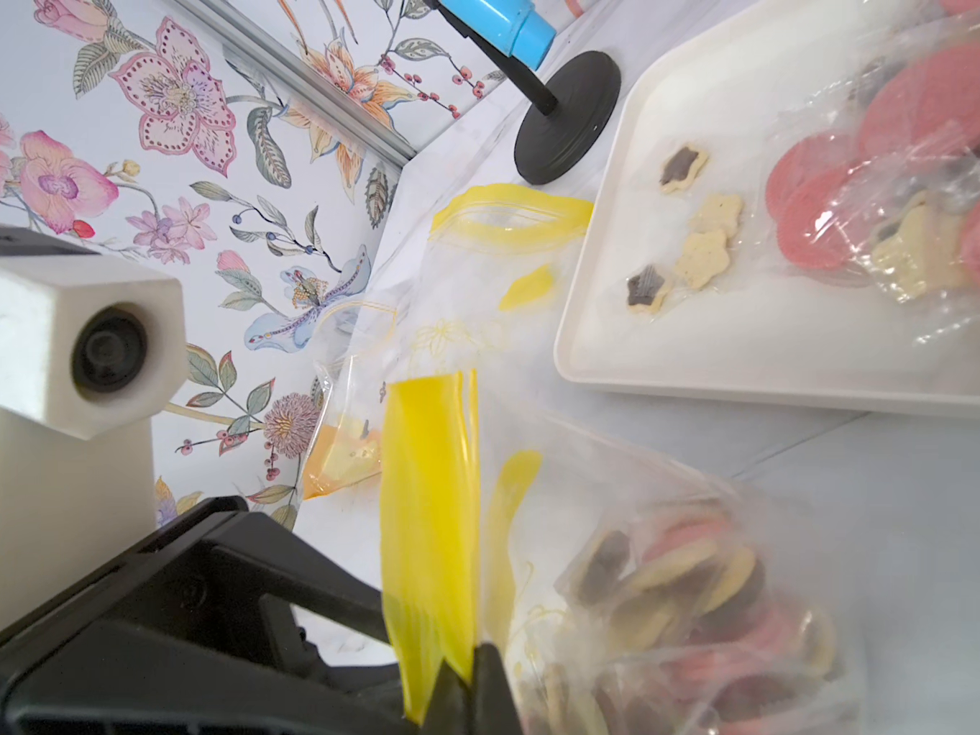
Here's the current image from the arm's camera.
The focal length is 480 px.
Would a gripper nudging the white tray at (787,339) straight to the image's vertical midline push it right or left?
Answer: Left
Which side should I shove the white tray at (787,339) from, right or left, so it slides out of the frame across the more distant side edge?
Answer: Right
